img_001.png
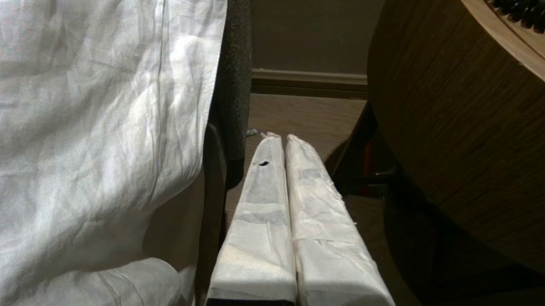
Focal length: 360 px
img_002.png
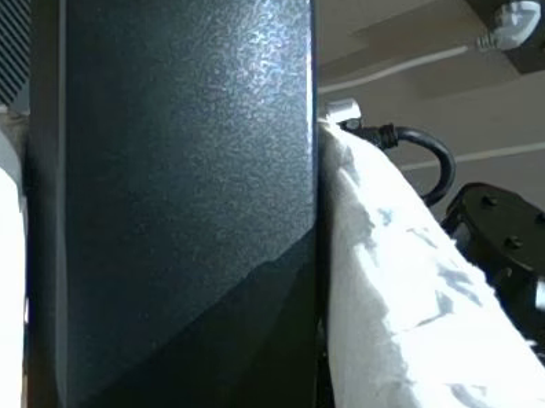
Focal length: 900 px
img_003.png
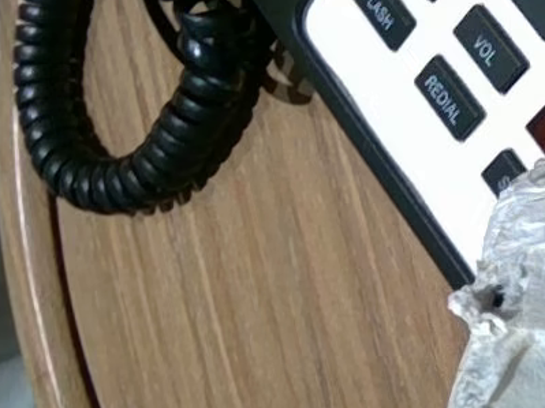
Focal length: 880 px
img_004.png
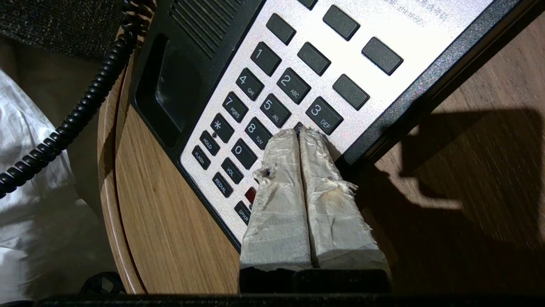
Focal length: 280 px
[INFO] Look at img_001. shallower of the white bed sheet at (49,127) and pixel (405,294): The white bed sheet at (49,127).
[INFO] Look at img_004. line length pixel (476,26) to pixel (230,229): 14.9 centimeters.
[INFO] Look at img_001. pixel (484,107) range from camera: 23.7 centimeters.
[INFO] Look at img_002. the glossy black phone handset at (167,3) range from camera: 9.8 centimeters.
